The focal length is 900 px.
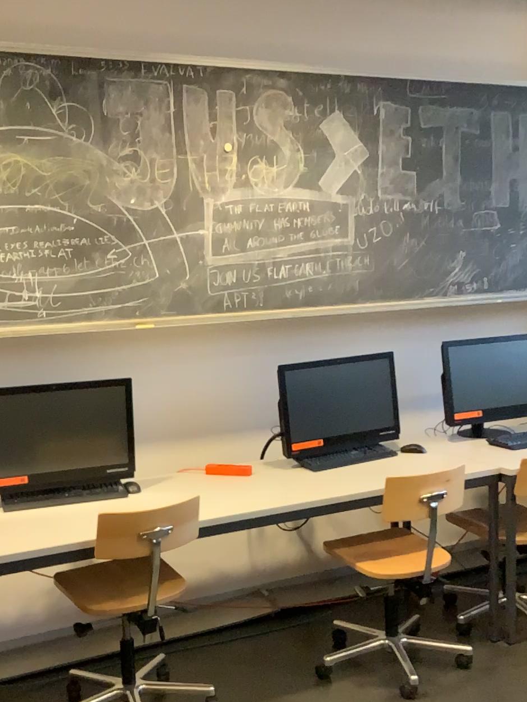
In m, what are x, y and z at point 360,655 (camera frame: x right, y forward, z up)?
(0.38, 3.46, -1.18)

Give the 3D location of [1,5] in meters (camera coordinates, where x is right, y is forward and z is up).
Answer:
(-1.00, 3.45, 1.32)

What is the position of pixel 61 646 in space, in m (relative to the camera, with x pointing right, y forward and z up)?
(-0.81, 3.53, -1.18)

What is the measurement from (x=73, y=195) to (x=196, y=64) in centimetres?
78

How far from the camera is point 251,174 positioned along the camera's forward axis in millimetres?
3740

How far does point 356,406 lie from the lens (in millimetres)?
3843

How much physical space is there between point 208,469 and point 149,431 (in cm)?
46

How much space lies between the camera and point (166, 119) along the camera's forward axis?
140 inches

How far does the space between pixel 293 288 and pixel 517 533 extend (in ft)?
4.56

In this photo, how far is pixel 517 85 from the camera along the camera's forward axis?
14.5ft

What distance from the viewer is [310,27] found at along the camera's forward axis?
4.10 metres

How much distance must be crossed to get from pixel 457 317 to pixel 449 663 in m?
1.72

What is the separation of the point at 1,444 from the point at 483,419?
2.25 m

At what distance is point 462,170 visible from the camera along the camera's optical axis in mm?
4259

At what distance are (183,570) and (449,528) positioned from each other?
1.28 metres

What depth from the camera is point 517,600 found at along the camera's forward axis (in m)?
3.87

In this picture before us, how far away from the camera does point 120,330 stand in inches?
146

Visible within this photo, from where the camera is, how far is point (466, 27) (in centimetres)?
451
